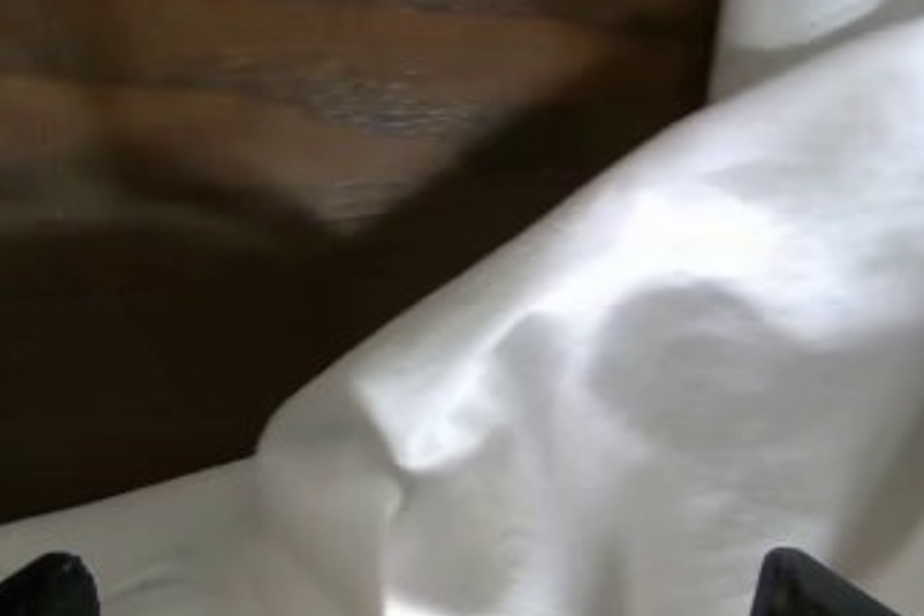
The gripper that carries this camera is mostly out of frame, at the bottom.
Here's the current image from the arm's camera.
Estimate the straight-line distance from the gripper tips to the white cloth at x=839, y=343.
0.086 m
